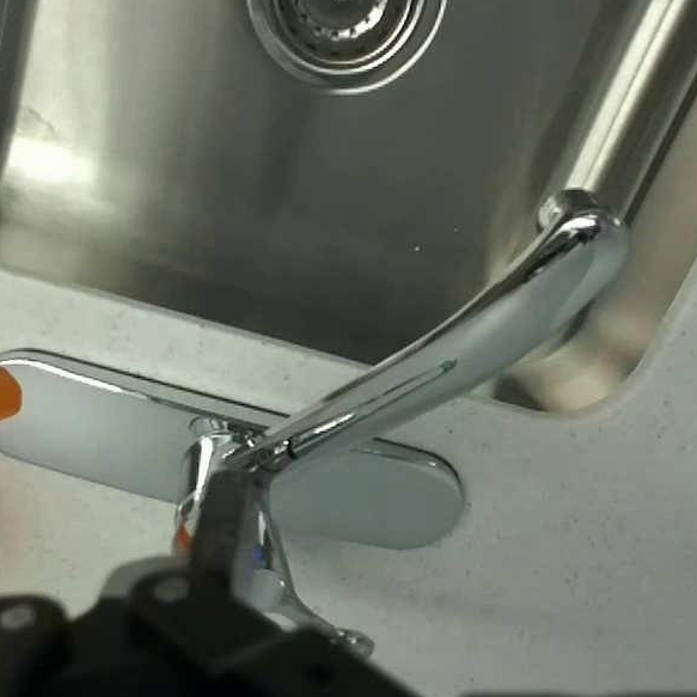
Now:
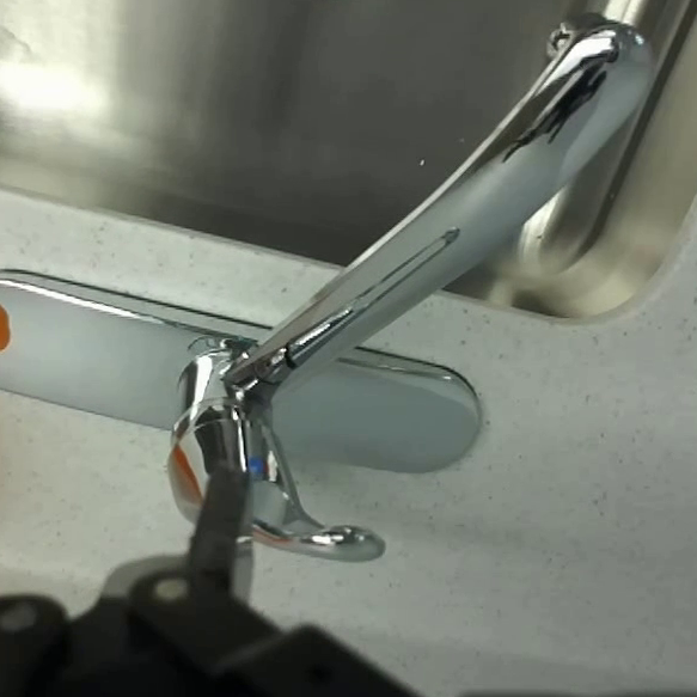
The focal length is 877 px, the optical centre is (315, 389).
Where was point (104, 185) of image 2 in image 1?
[114, 260]
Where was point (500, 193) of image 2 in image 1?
[494, 334]
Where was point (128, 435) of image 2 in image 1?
[130, 504]
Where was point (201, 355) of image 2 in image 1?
[204, 436]
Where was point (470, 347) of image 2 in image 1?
[456, 436]
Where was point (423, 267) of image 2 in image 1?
[423, 387]
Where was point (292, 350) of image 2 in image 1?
[294, 443]
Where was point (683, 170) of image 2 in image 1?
[659, 279]
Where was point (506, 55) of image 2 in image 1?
[500, 155]
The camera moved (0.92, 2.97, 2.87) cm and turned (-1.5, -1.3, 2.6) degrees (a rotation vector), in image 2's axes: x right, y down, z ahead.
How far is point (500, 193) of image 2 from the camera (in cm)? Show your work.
Match in image 1: (494, 334)
Lens distortion: small
Without the rotation = (494, 334) rotated by (1.5, 1.3, -2.6) degrees = (512, 302)
Disparity in y = 302 - 193 = 109 px
Pixels from centre = 302 - 389 = -87 px
Depth = (focal length × move down - pixels from centre × move ahead) / disparity = (877 × 2.97 - (-87) × 2.87) / 109 = (2604.69 - (-249.69)) / 109 = 2854.38 / 109 = 26.2 cm
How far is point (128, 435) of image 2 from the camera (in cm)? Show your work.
Match in image 1: (130, 504)
Lens distortion: small
Without the rotation = (130, 504) rotated by (1.5, 1.3, -2.6) degrees = (156, 488)
Disparity in y = 488 - 435 = 53 px
Pixels from centre = 488 - 389 = 99 px
Depth = (focal length × move down - pixels from centre × move ahead) / disparity = (877 × 2.97 - 99 × 2.87) / 53 = (2604.69 - 284.13) / 53 = 2320.56 / 53 = 43.8 cm
